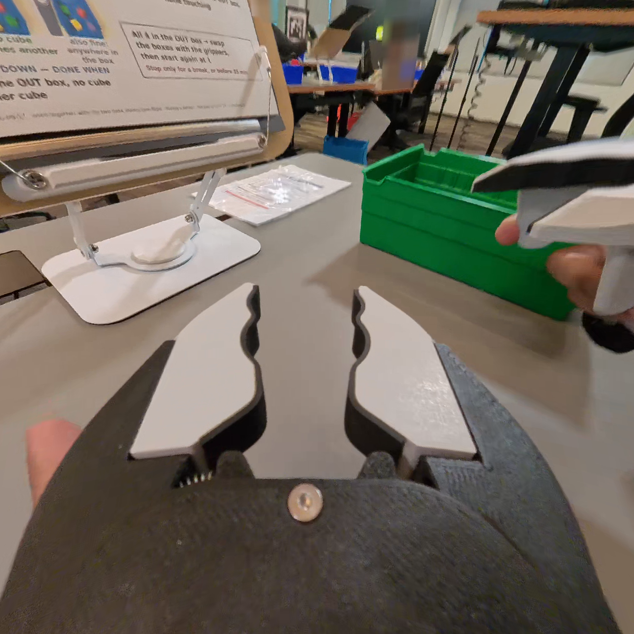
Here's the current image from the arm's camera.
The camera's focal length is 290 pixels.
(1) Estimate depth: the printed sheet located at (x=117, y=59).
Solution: The camera is separated from the printed sheet located at (x=117, y=59) by 198 millimetres.
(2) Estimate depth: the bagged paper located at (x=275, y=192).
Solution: The camera is separated from the bagged paper located at (x=275, y=192) by 555 millimetres.
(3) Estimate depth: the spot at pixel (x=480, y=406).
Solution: The camera is separated from the spot at pixel (x=480, y=406) by 73 millimetres.
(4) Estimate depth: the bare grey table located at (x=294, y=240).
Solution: The camera is separated from the bare grey table located at (x=294, y=240) by 426 millimetres.
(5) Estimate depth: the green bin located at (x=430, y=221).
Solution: The camera is separated from the green bin located at (x=430, y=221) by 346 millimetres.
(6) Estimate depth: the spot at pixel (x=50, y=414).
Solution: The camera is separated from the spot at pixel (x=50, y=414) by 211 millimetres.
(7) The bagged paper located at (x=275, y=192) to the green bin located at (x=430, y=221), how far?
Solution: Taking depth into account, the bagged paper located at (x=275, y=192) and the green bin located at (x=430, y=221) are 331 millimetres apart.
